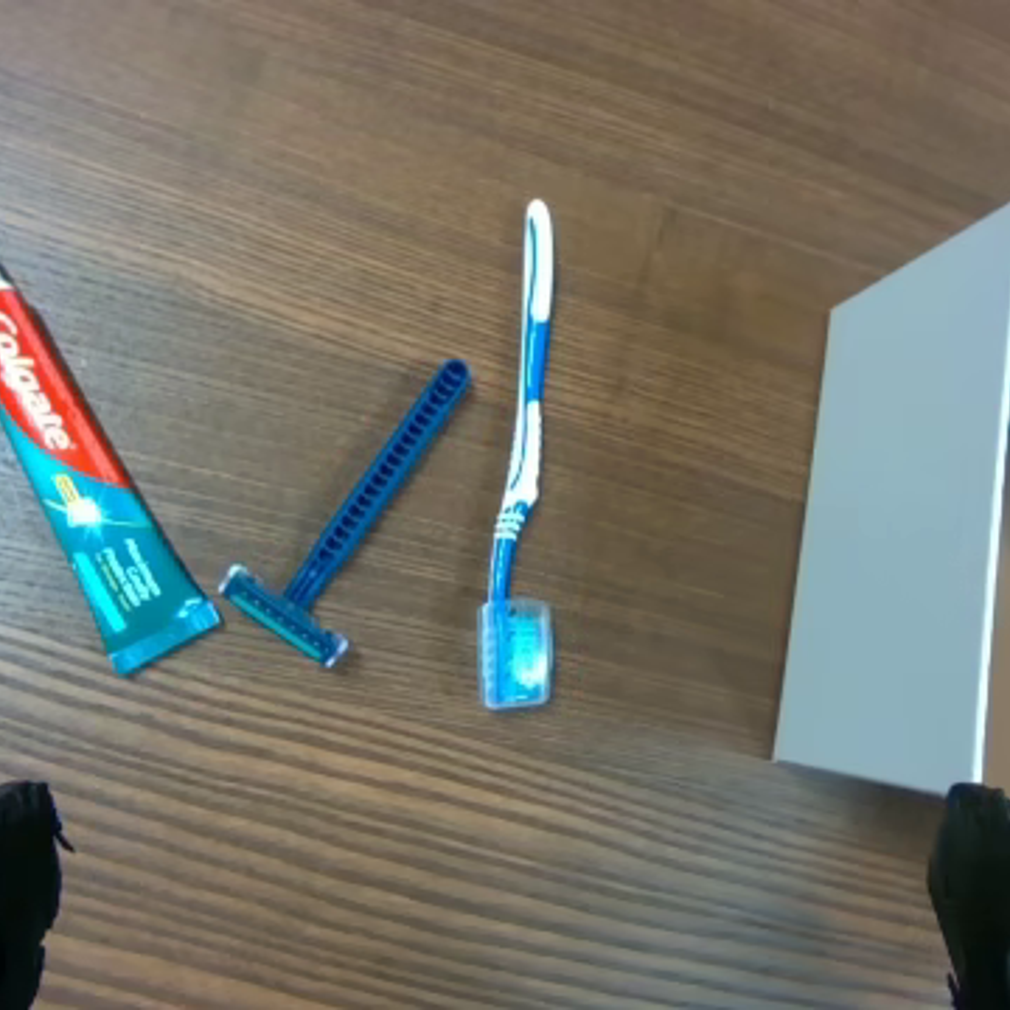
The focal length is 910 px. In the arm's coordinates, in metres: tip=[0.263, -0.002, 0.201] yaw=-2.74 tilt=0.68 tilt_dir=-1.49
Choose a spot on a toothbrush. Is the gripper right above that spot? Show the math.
Toothbrush: pixel (514, 618)
Spot straight below the gripper: (335, 723)
Gap right in the picture ≈ 0.060 m
Gap up in the picture ≈ 0.036 m
Picture right, in the arm's axes = (cos(yaw), sin(yaw)) = (cos(-2.74), sin(-2.74)) = (-0.920, -0.391)
Picture up, in the arm's axes = (-sin(yaw), cos(yaw)) = (0.391, -0.920)
Move = gap right × picture right + gap up × picture up = 0.060 × (-0.920, -0.391) + 0.036 × (0.391, -0.920) = (-0.041, -0.057) m
Target = tip + move = (0.263, -0.002) + (-0.041, -0.057) = (0.222, -0.059) m
Length of the move = √((-0.041)² + (-0.057)²) = 0.070 m
Lined up (within 0.02 m)? 0.070 ≥ 0.02, so no
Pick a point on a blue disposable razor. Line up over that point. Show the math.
Blue disposable razor: pixel (284, 613)
Spot straight below the gripper: (335, 723)
Gap right in the picture ≈ -0.017 m
Gap up in the picture ≈ 0.036 m
Picture right, in the arm's axes = (cos(yaw), sin(yaw)) = (cos(-2.74), sin(-2.74)) = (-0.920, -0.391)
Picture up, in the arm's axes = (-sin(yaw), cos(yaw)) = (0.391, -0.920)
Move = gap right × picture right + gap up × picture up = -0.017 × (-0.920, -0.391) + 0.036 × (0.391, -0.920) = (0.030, -0.026) m
Target = tip + move = (0.263, -0.002) + (0.030, -0.026) = (0.293, -0.028) m
Length of the move = √(0.030² + (-0.026)²) = 0.040 m
Lined up already (within 0.02 m)? 0.040 ≥ 0.02, so no
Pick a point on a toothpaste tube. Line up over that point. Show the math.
Toothpaste tube: pixel (152, 607)
Spot straight below the gripper: (335, 723)
Gap right in the picture ≈ -0.058 m
Gap up in the picture ≈ 0.037 m
Picture right, in the arm's axes = (cos(yaw), sin(yaw)) = (cos(-2.74), sin(-2.74)) = (-0.920, -0.391)
Picture up, in the arm's axes = (-sin(yaw), cos(yaw)) = (0.391, -0.920)
Move = gap right × picture right + gap up × picture up = -0.058 × (-0.920, -0.391) + 0.037 × (0.391, -0.920) = (0.068, -0.011) m
Target = tip + move = (0.263, -0.002) + (0.068, -0.011) = (0.331, -0.013) m
Length of the move = √(0.068² + (-0.011)²) = 0.069 m
Lined up already (within 0.02 m)? 0.069 ≥ 0.02, so no
